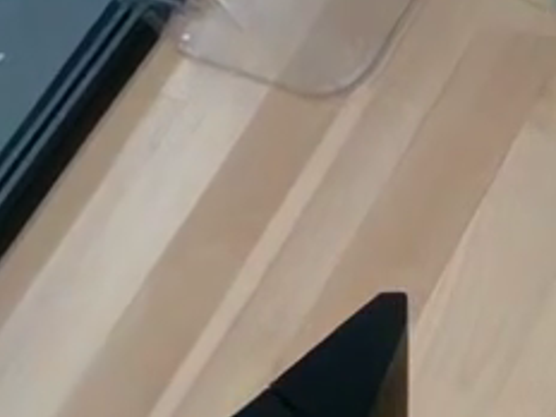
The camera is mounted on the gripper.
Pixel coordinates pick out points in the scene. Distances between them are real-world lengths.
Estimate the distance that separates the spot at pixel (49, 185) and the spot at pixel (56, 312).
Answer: 8.2 cm.
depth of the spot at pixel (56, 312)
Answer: 42.2 cm.
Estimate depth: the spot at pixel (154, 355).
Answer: 38.1 cm.
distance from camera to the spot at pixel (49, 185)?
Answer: 46.7 cm.
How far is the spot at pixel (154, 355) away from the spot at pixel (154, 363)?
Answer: 0.4 cm.
